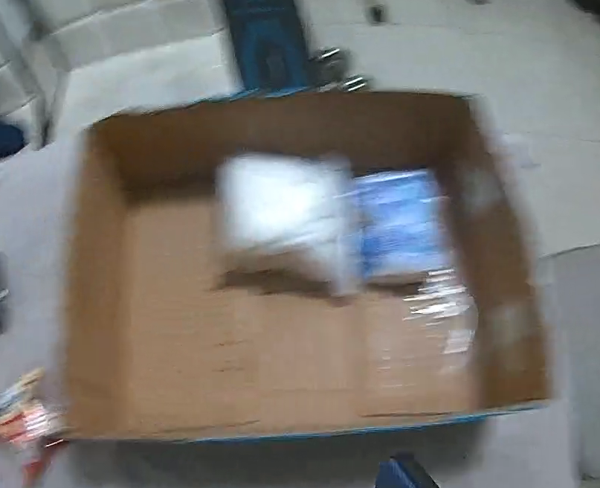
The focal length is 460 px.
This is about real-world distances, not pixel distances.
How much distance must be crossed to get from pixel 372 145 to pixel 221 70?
0.651 m

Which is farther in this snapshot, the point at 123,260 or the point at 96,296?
the point at 123,260

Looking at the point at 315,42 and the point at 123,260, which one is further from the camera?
the point at 315,42

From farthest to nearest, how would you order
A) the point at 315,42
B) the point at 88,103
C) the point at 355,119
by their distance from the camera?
the point at 315,42, the point at 88,103, the point at 355,119

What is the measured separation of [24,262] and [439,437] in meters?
0.429

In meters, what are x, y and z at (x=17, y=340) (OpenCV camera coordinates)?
(-0.264, 0.086, 0.368)

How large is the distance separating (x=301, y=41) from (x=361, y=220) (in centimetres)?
120.8

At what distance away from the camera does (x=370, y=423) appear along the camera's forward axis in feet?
1.168

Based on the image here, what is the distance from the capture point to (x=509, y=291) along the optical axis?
34.4 centimetres

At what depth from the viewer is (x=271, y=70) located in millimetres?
1381

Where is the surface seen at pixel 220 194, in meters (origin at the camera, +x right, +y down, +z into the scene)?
(-0.076, -0.048, 0.442)

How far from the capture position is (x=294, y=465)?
338mm

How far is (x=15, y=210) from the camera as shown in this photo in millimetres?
436

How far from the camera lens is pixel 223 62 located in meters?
0.974

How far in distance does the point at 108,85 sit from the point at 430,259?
86.5 centimetres

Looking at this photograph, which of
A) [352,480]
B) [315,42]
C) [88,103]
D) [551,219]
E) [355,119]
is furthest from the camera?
[315,42]

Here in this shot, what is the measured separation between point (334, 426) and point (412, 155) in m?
0.263

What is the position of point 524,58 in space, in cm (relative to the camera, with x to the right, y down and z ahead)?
(99.1, -80.5, 168.4)

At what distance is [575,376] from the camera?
2.253 ft

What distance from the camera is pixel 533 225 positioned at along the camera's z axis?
4.231ft

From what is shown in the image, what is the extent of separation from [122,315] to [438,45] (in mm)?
1706

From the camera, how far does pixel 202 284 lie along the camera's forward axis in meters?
0.403
